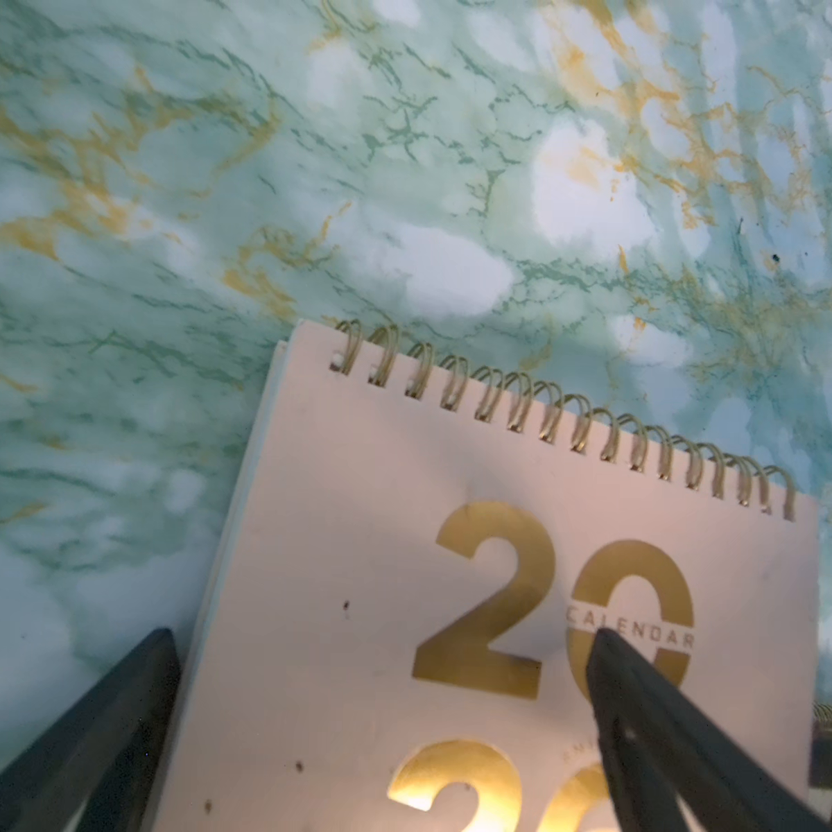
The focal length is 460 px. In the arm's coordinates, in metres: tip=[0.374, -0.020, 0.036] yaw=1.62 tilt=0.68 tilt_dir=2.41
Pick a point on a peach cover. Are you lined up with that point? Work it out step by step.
Peach cover: pixel (336, 576)
Spot straight below the gripper: (375, 653)
Error right in the picture ≈ -0.007 m
Error up in the picture ≈ 0.014 m
Picture right, in the arm's axes = (cos(yaw), sin(yaw)) = (cos(1.62), sin(1.62)) = (-0.049, 0.999)
Picture up, in the arm's axes = (-sin(yaw), cos(yaw)) = (-0.999, -0.049)
Move = error right × picture right + error up × picture up = -0.007 × (-0.049, 0.999) + 0.014 × (-0.999, -0.049) = (-0.014, -0.008) m
New position = tip + move = (0.374, -0.020) + (-0.014, -0.008) = (0.360, -0.028) m
Distance to move = √((-0.014)² + (-0.008)²) = 0.016 m
Lined up (within 0.02 m)? 0.016 < 0.02, so yes
